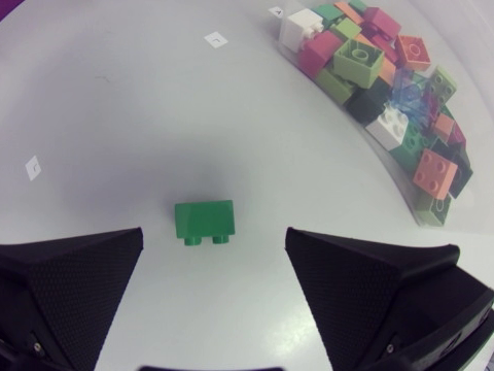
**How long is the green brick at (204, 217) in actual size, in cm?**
3.1 cm

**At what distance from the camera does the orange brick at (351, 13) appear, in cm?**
9.8 cm

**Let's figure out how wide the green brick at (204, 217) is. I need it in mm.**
18 mm

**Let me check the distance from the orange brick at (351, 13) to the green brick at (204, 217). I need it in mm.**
149 mm

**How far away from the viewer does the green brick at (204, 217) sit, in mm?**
124 mm

